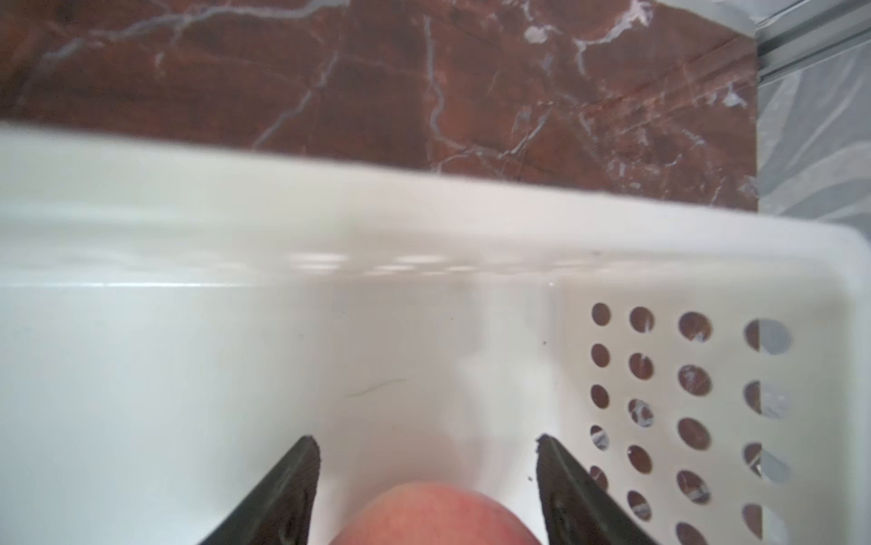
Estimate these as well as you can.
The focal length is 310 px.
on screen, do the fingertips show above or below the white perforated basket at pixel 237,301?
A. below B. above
A. below
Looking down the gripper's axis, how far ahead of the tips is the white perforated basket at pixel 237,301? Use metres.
0.016 m
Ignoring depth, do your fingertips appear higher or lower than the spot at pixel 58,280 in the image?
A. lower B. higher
A. lower
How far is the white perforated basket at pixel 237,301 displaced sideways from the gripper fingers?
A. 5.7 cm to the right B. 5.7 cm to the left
B. 5.7 cm to the left
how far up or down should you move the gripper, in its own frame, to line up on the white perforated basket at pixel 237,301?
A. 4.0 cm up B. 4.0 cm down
A. 4.0 cm up
